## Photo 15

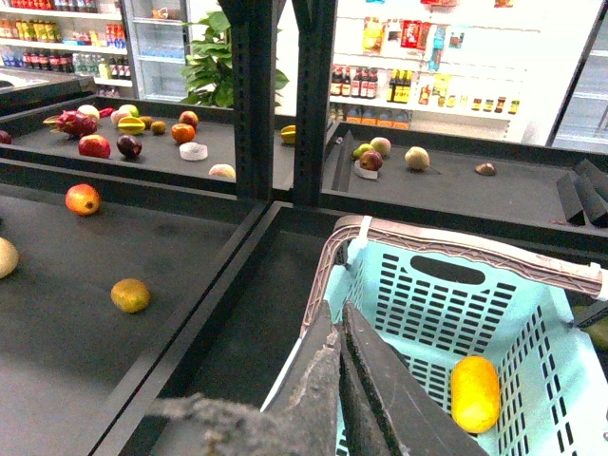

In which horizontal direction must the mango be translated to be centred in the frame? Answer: Left.
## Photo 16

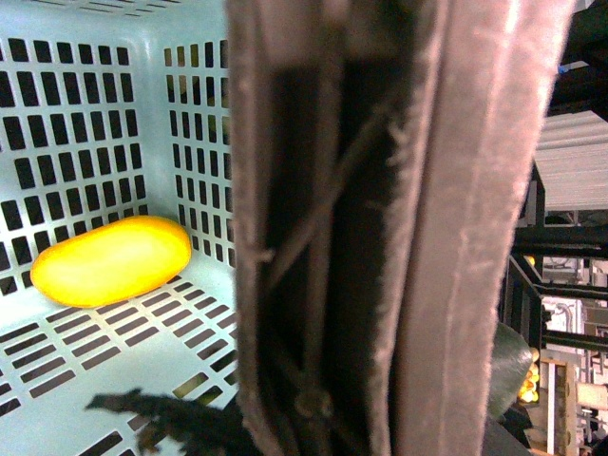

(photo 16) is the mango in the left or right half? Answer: Left.
